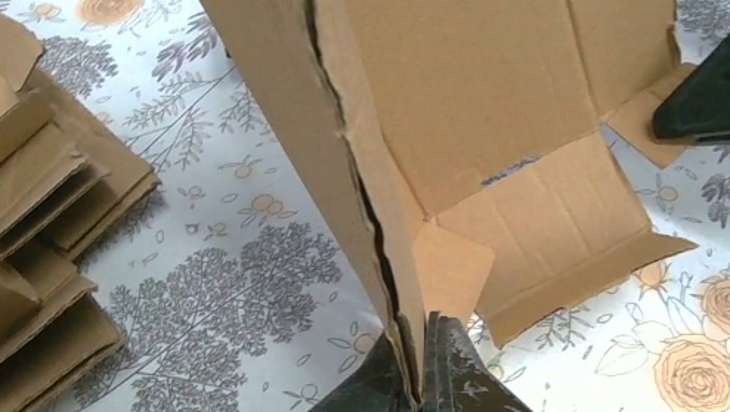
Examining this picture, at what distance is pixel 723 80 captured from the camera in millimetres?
245

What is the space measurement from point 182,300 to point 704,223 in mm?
254

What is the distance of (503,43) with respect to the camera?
0.247m

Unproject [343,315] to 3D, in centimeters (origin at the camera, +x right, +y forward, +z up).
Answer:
(-0.9, 29.2, -5.0)

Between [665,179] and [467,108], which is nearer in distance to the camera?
[467,108]

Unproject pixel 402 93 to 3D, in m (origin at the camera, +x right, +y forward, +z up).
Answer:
(0.015, 0.243, 0.042)

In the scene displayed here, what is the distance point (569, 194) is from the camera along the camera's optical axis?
28.5 centimetres

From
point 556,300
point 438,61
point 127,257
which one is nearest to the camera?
point 438,61

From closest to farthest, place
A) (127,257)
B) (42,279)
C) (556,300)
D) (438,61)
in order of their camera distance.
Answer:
(438,61), (556,300), (42,279), (127,257)

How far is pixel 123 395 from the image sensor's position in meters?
0.283

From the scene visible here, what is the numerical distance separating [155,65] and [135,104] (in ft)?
0.102

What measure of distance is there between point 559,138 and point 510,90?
0.126 feet

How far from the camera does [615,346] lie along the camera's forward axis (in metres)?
0.266

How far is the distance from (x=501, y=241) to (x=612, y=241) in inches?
2.05

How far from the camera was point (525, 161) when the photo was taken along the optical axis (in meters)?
0.285

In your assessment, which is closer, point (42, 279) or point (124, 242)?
point (42, 279)

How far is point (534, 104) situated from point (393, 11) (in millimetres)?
78

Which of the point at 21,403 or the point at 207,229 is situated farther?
the point at 207,229

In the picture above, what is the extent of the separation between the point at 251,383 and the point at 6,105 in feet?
0.625

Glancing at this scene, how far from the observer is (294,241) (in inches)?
12.52

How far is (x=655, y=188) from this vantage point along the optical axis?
0.311 meters

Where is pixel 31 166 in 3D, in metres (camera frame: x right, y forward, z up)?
(-0.160, 0.329, 0.019)

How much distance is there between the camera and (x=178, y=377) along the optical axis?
284 millimetres
